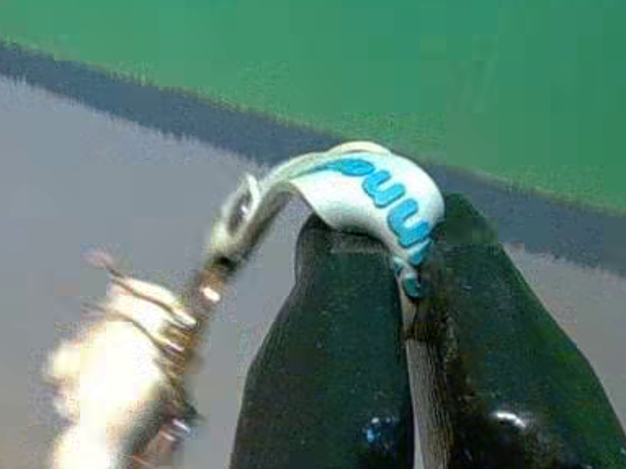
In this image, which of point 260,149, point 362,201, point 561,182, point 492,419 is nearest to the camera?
point 492,419

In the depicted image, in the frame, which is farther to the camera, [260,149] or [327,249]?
[260,149]

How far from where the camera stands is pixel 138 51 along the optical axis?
26.2 centimetres

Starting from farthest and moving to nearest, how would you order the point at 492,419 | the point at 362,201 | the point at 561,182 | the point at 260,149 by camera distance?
1. the point at 260,149
2. the point at 561,182
3. the point at 362,201
4. the point at 492,419

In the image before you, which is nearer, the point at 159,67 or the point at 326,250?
the point at 326,250

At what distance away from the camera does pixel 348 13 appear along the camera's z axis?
0.219 m

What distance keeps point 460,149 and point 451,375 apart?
18.3cm

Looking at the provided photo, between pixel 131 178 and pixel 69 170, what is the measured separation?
0.038 metres

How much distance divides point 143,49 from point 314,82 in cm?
7.3

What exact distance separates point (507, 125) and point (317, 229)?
0.158m

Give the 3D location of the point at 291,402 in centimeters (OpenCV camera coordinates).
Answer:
(-0.2, 1.5, 6.2)

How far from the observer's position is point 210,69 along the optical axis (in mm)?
255

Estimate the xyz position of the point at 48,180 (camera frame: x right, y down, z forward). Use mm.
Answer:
(-140, -29, 352)

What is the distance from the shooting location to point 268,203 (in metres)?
0.095

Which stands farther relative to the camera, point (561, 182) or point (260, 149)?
point (260, 149)

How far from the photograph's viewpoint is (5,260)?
422 mm

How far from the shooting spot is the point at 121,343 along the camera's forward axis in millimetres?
91

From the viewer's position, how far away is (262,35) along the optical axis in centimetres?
23.6

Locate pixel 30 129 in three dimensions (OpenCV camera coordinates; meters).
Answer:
(-0.141, -0.052, 0.331)

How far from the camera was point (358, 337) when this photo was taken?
0.218 ft

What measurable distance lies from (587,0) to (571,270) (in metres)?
0.118

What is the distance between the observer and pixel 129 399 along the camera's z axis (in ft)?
0.295
